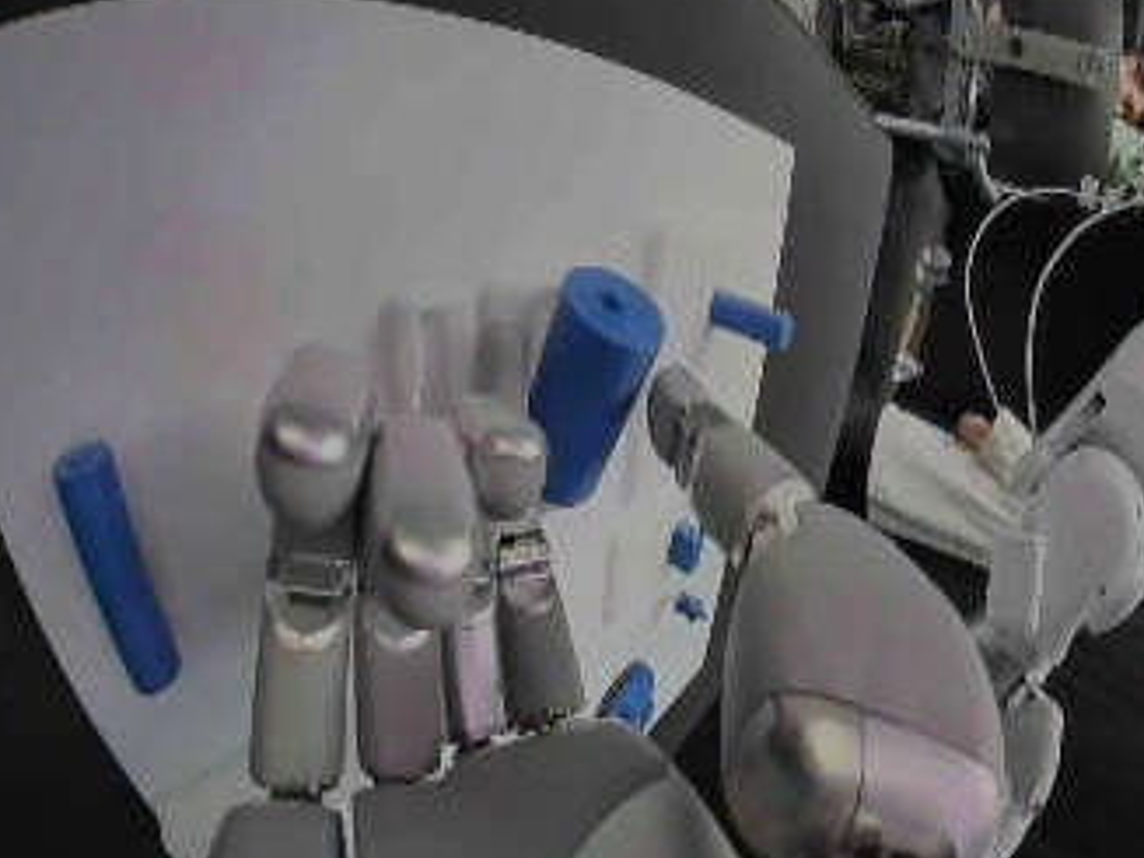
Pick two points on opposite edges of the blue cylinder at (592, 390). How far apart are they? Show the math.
Actual size ≈ 3.0 cm
Edge pixels: (538, 375), (636, 402)
Size in the image = sqrt((636 - 538)^2 + (402 - 375)^2) = 102 px
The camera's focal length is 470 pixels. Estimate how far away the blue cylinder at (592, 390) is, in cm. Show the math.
Depth = focal length * actual size / size in the image = 470 * 3.0 / 102 = 13.8 cm
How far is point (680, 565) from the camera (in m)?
0.272
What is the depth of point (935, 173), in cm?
109.5
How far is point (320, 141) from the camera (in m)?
0.089
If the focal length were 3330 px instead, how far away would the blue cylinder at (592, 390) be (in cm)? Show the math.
Depth = focal length * actual size / size in the image = 3330 * 3.0 / 102 = 97.9 cm
